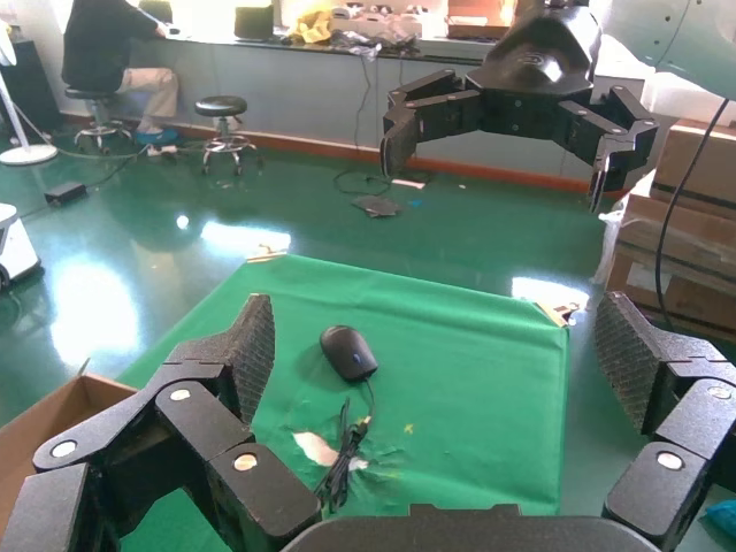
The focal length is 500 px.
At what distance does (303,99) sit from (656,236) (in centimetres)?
254.4

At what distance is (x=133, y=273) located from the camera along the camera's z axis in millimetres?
2444

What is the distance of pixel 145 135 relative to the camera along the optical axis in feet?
13.011

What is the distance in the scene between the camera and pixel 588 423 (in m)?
1.616

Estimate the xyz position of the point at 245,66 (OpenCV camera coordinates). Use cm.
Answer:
(-84.1, -145.2, 353.8)

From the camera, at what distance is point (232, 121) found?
12.434 ft

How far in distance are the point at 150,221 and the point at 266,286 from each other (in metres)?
2.250

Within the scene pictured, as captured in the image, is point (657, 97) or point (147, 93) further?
point (147, 93)

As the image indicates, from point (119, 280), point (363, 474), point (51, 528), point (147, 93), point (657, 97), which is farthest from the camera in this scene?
point (147, 93)

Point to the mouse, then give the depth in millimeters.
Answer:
(349, 351), 700 millimeters

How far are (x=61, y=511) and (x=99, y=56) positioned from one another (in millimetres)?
4011

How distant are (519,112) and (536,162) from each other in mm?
3008

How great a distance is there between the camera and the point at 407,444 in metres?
0.605

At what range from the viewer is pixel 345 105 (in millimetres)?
3402

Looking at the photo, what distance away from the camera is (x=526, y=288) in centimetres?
222.3

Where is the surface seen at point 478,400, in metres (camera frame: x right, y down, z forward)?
(0.150, 0.168, 0.663)

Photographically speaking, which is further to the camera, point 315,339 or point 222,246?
point 222,246

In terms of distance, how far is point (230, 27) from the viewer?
346.4cm
